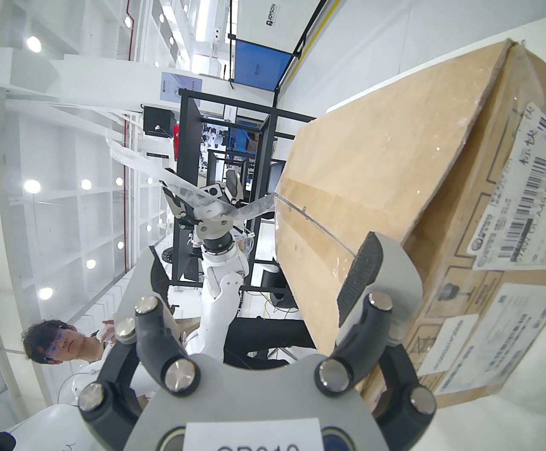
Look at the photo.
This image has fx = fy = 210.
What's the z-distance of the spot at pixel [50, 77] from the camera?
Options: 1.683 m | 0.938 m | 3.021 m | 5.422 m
3.021 m
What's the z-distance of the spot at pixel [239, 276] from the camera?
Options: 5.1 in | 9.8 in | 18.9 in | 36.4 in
18.9 in
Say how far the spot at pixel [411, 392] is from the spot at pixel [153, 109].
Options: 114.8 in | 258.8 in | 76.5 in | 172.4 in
172.4 in
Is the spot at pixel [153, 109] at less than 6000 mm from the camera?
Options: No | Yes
Yes
